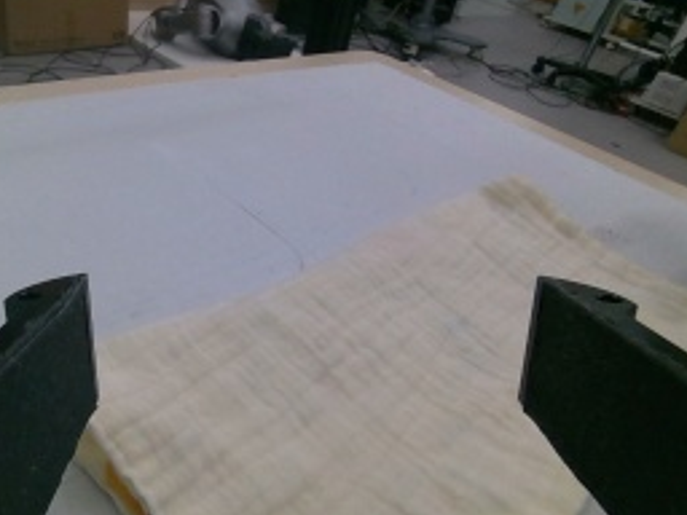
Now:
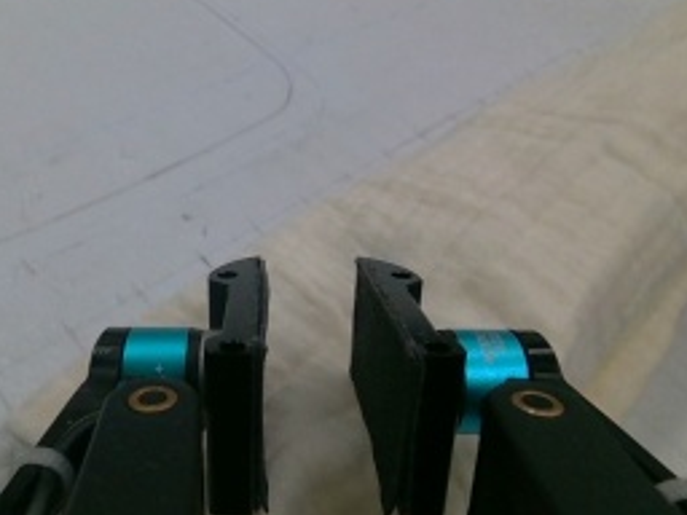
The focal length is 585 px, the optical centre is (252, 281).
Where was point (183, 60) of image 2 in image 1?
[223, 243]
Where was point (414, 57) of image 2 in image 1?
[393, 242]
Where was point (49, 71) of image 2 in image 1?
[128, 250]
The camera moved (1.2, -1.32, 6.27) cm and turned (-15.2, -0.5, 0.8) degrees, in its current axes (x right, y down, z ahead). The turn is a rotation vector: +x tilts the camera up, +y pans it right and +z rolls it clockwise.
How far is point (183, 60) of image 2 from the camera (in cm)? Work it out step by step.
Same point in image 1: (223, 243)
Lens distortion: small
Without the rotation = (223, 243) rotated by (15.2, 0.5, -0.8) degrees = (225, 81)
Shift in x = 225 - 183 = 42 px
Pixels from centre = 225 - 252 = -27 px
Depth = (focal length * move right - pixels from centre * move ahead) / shift = (585 * 1.2 - (-27) * 6.27) / 42 = (702 - (-169.29)) / 42 = 871.29 / 42 = 20.7 cm
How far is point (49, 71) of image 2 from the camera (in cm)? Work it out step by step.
Same point in image 1: (128, 250)
Lens distortion: small
Without the rotation = (128, 250) rotated by (15.2, 0.5, -0.8) degrees = (126, 90)
Shift in x = 126 - 49 = 77 px
Pixels from centre = 126 - 252 = -126 px
Depth = (focal length * move right - pixels from centre * move ahead) / shift = (585 * 1.2 - (-126) * 6.27) / 77 = (702 - (-790.02)) / 77 = 1492.02 / 77 = 19.4 cm
